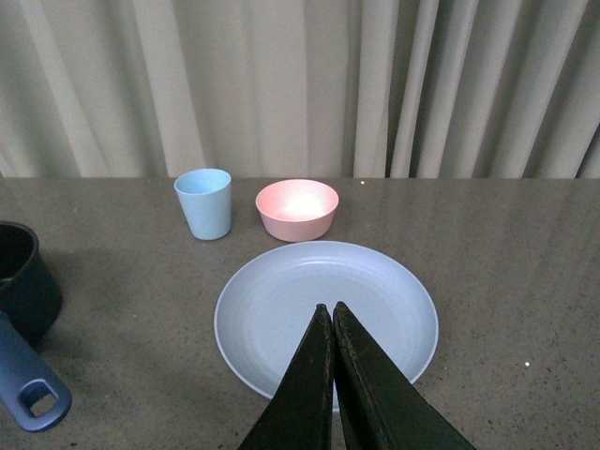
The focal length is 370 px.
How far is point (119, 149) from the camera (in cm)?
68.2
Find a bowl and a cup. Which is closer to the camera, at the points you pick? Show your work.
Bowl: pixel (296, 208), depth ≈ 58.4 cm
Cup: pixel (211, 210), depth ≈ 49.8 cm
Comparison: 49.8 < 58.4
Closer: cup
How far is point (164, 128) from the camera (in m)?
0.650
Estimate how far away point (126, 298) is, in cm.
44.0
